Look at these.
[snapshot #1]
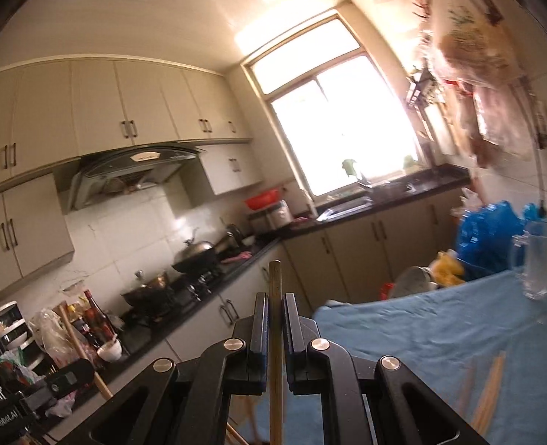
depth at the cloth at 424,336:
1 foot
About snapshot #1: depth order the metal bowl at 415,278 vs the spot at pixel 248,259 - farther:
The spot at pixel 248,259
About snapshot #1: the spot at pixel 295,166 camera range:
7 feet
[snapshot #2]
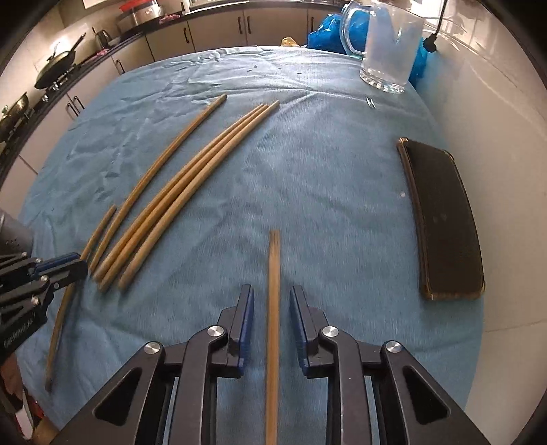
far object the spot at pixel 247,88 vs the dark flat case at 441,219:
The spot at pixel 247,88
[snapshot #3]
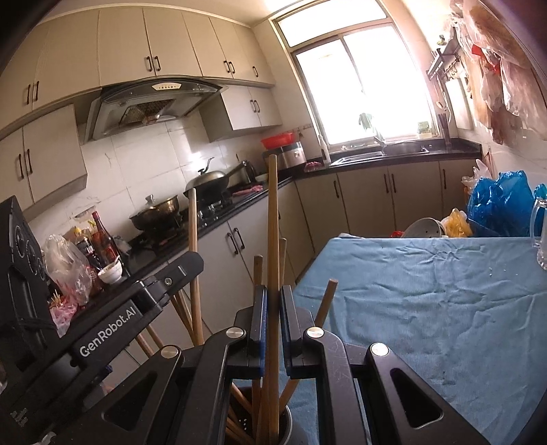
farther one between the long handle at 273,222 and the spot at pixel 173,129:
The spot at pixel 173,129
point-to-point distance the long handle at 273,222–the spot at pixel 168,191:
5 feet
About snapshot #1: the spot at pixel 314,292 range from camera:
6 feet
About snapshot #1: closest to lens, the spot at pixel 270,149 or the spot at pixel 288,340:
The spot at pixel 288,340
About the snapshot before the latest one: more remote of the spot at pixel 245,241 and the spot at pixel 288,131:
The spot at pixel 288,131
